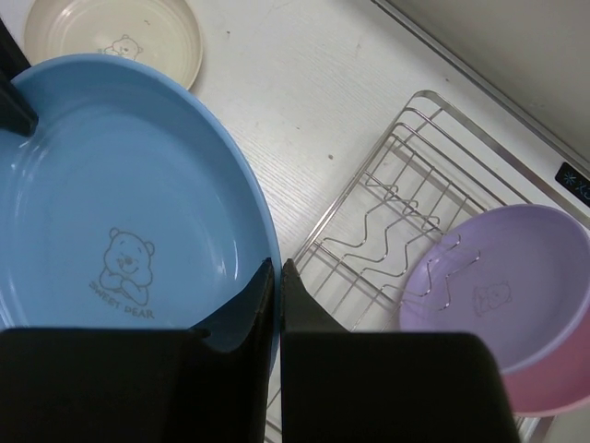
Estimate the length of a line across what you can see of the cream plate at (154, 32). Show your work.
Actual size ≈ 20.3 cm
Edge pixels: (28, 19), (202, 47)
Size in the image = √((202 - 28)² + (47 - 19)²) = 176 px
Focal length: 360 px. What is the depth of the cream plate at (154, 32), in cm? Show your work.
Distance from the camera = focal length × actual size / size in the image = 360 × 20.3 / 176 = 41.5 cm
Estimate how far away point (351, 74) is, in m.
0.48
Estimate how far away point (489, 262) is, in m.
0.39
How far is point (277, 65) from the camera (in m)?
0.46
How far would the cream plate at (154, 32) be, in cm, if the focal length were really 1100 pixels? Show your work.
Distance from the camera = focal length × actual size / size in the image = 1100 × 20.3 / 176 = 126.9 cm
